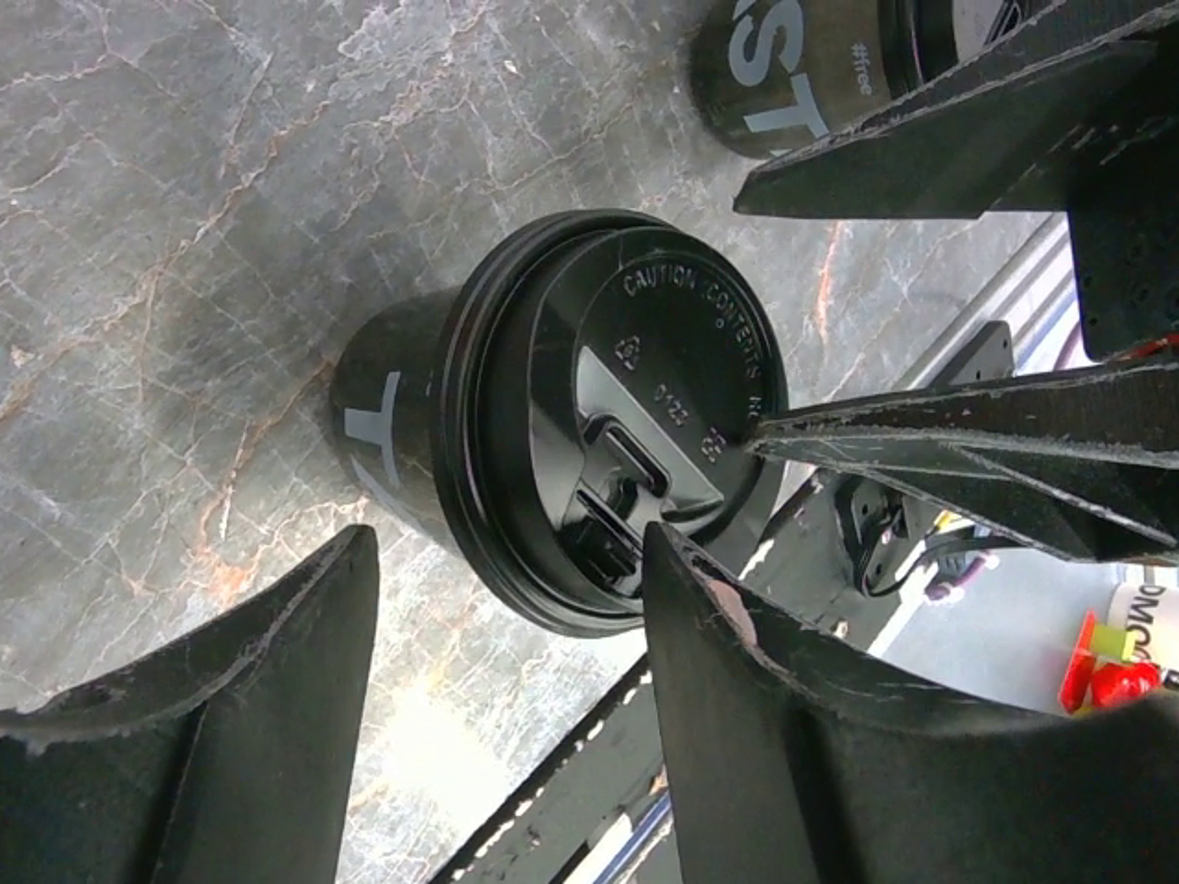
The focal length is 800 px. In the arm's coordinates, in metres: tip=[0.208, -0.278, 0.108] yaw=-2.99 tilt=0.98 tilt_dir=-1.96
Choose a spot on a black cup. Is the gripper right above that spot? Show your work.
Black cup: pixel (555, 391)
Where the gripper would land: (506, 543)
Gap right in the image ≈ 0.005 m
Gap up in the image ≈ 0.029 m
Image right, in the arm's axes = (cos(yaw), sin(yaw)) = (cos(-2.99), sin(-2.99)) = (-0.989, -0.151)
Image up, in the arm's axes = (-sin(yaw), cos(yaw)) = (0.151, -0.989)
Move = gap right × image right + gap up × image up = 0.005 × (-0.989, -0.151) + 0.029 × (0.151, -0.989) = (-0.001, -0.029) m
Target = tip + move = (0.208, -0.278) + (-0.001, -0.029) = (0.207, -0.307) m
Distance to move = √((-0.001)² + (-0.029)²) = 0.029 m
Lined up (within 0.02 m)? 0.029 ≥ 0.02, so no
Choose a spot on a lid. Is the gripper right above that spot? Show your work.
Lid: pixel (632, 369)
Where the gripper would land: (506, 543)
Gap right in the image ≈ 0.025 m
Gap up in the image ≈ 0.033 m
Image right, in the arm's axes = (cos(yaw), sin(yaw)) = (cos(-2.99), sin(-2.99)) = (-0.989, -0.151)
Image up, in the arm's axes = (-sin(yaw), cos(yaw)) = (0.151, -0.989)
Move = gap right × image right + gap up × image up = 0.025 × (-0.989, -0.151) + 0.033 × (0.151, -0.989) = (-0.020, -0.036) m
Target = tip + move = (0.208, -0.278) + (-0.020, -0.036) = (0.188, -0.314) m
Distance to move = √((-0.020)² + (-0.036)²) = 0.041 m
Lined up (within 0.02 m)? 0.041 ≥ 0.02, so no
